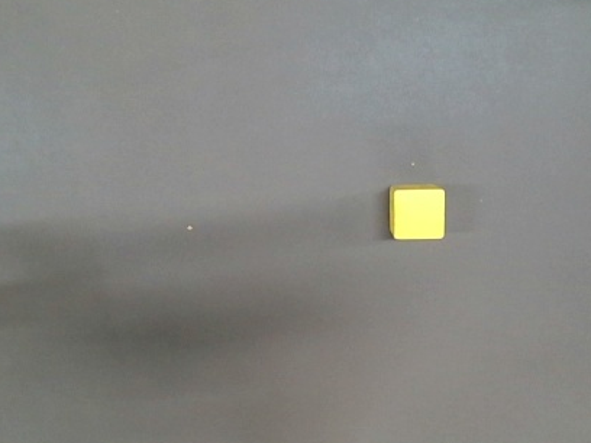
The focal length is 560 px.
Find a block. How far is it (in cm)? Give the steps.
Position in the image: (417, 213)
Edge pixels: (388, 212), (445, 212)
Size in pixels = 445 − 388 = 57 px
Physical size ≈ 5.4 cm
Depth = focal length × physical size / size in pixels = 560 × 5.4 / 57 = 53.1 cm
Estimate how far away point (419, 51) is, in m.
0.56
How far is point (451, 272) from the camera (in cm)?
60.6
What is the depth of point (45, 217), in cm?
60.8
